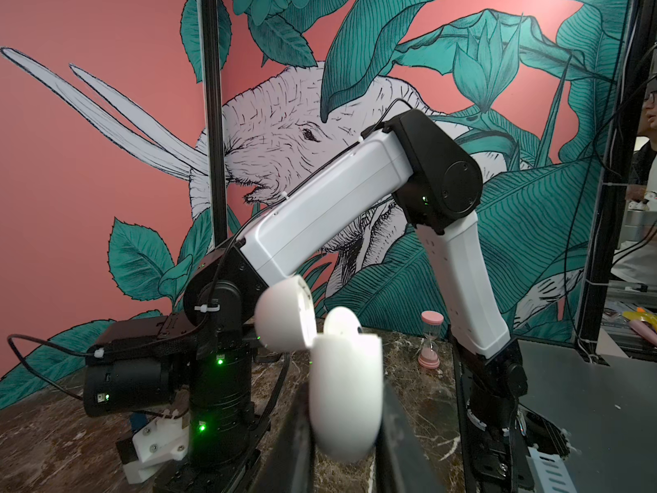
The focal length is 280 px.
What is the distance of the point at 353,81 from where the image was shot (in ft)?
2.31

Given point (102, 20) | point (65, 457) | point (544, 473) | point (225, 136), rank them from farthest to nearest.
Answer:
point (225, 136), point (102, 20), point (65, 457), point (544, 473)

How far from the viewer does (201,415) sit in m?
0.26

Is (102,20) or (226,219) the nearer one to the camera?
(102,20)

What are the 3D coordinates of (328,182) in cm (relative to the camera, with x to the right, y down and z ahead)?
(0.1, -5.5, 25.1)

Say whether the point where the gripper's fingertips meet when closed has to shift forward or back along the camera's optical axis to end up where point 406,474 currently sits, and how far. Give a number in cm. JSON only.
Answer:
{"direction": "back", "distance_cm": 3.5}

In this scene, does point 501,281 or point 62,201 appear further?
point 501,281

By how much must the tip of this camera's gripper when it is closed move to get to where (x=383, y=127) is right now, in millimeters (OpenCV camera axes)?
(53, -164, 186)

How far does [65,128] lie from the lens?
56.6cm

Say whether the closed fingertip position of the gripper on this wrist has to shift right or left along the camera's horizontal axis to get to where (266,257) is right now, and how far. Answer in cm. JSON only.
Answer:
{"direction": "left", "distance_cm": 5.7}

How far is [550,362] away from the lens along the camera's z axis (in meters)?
0.57

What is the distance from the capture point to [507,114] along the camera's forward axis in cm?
60.1

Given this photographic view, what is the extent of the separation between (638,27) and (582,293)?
50.8 cm

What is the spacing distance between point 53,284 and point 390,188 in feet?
2.22

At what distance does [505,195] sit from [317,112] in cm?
52.3

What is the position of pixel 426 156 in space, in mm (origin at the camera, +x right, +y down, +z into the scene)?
(93, -79, 253)

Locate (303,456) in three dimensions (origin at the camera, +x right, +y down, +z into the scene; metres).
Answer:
(-0.006, 0.048, 0.069)

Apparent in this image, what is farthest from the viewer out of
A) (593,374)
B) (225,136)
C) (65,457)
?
(225,136)

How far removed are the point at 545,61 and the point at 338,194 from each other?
64.2 centimetres

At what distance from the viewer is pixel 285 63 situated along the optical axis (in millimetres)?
766

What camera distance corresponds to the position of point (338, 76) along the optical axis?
717 millimetres

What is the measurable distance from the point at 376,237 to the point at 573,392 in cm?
50.2

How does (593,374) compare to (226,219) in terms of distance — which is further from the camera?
(226,219)

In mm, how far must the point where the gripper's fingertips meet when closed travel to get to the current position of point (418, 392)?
484

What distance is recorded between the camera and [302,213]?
249 millimetres

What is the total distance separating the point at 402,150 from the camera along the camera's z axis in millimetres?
259

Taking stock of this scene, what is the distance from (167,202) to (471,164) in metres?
0.77
